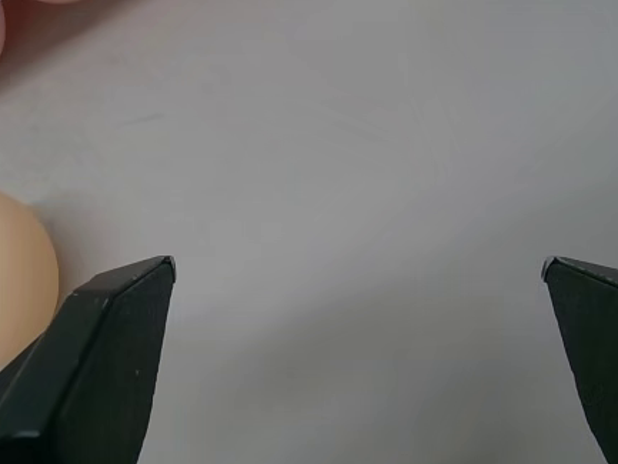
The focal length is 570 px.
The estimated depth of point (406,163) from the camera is 0.170m.
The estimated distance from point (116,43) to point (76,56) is 0.014m.
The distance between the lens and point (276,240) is 0.161m.
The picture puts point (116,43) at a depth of 0.194m.
